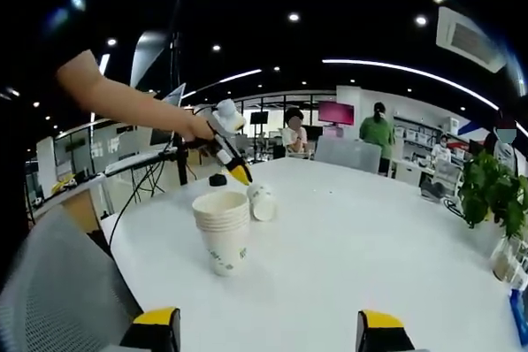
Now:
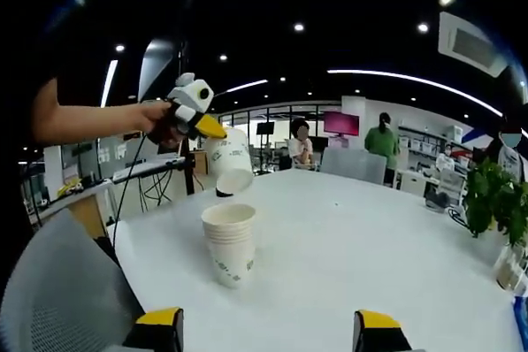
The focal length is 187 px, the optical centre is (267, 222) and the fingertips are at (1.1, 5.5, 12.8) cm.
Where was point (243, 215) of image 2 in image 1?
[236, 203]
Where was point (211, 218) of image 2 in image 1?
[203, 207]
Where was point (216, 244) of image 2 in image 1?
[207, 232]
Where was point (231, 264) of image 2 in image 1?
[223, 252]
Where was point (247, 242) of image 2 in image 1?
[239, 230]
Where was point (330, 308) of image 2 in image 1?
[326, 300]
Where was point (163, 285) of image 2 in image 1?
[157, 277]
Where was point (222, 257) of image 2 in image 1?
[214, 246]
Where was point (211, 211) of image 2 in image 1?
[203, 200]
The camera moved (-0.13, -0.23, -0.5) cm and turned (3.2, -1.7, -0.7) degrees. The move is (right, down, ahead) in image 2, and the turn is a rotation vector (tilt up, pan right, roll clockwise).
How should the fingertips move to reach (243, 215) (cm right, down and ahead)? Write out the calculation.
Match in image 1: (236, 203)
Lens distortion: small
With the camera's turn undone = (236, 203) rotated by (-3.2, 1.7, 0.7) degrees = (242, 213)
Parallax in y = 213 - 215 = -2 px, too small to triangulate
Depth by eye: about 25.9 cm
Right of the camera = (x - centre x) * depth / focal length = (243 - 267) * 25.9 / 187 = -3.3 cm
Down from the camera = (y - centre y) * depth / focal length = (215 - 222) * 25.9 / 187 = -1.0 cm
From the fingertips = (right, down, depth) - fingertips = (-3.3, -1.0, 25.9) - (1.1, 5.5, 12.8) = (-4.4, -6.5, 13.1) cm
Between the fingers? no
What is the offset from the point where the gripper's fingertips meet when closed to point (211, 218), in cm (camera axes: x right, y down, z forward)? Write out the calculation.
Match in image 1: (203, 207)
Lens distortion: small
With the camera's turn undone = (203, 207) rotated by (-3.2, 1.7, 0.7) degrees = (209, 217)
Parallax in x = 209 - 211 = -2 px, too small to triangulate
Depth by eye: about 25.3 cm
Right of the camera = (x - centre x) * depth / focal length = (211 - 267) * 25.3 / 187 = -7.6 cm
Down from the camera = (y - centre y) * depth / focal length = (218 - 222) * 25.3 / 187 = -0.5 cm
From the fingertips = (right, down, depth) - fingertips = (-7.6, -0.5, 25.3) - (1.1, 5.5, 12.8) = (-8.7, -6.0, 12.5) cm
Between the fingers? no
